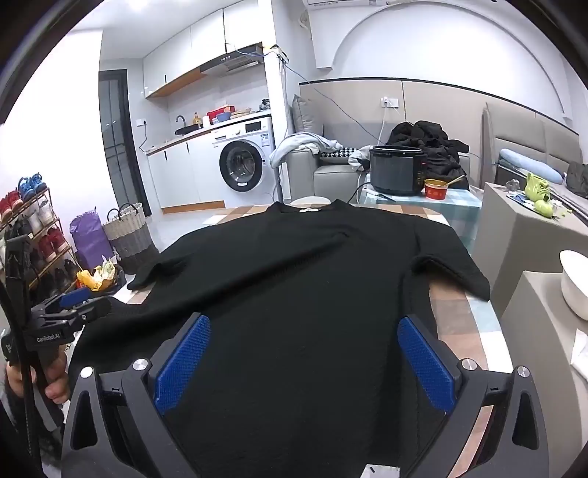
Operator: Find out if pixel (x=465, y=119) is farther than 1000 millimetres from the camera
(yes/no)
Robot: yes
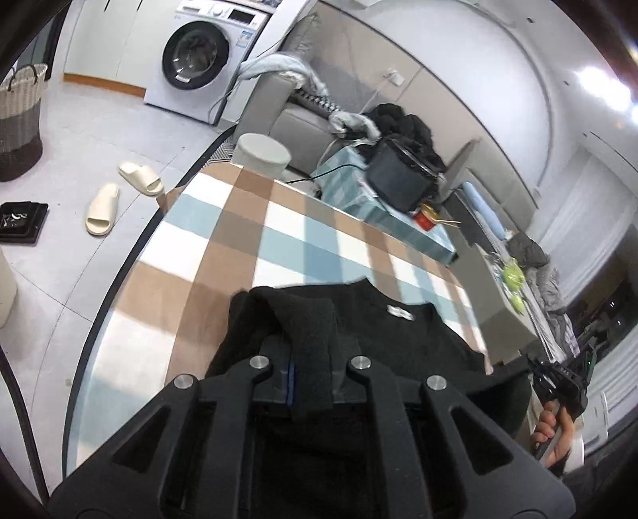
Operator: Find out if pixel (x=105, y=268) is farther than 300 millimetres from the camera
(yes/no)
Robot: yes
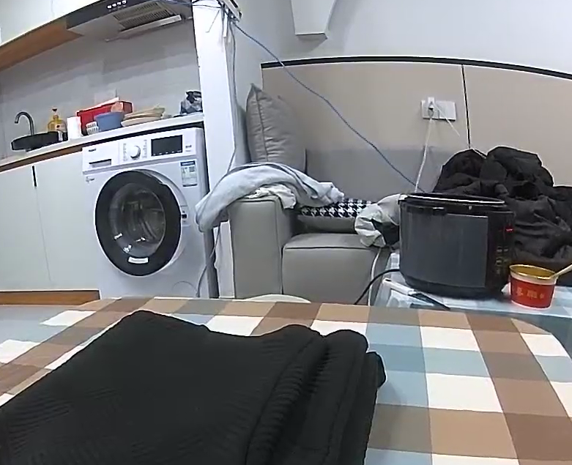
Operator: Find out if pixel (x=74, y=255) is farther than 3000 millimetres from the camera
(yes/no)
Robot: no
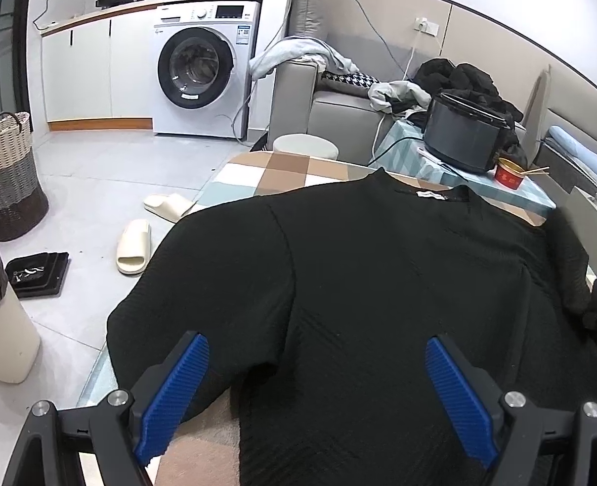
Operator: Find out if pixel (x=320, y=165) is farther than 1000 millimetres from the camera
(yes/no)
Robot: no
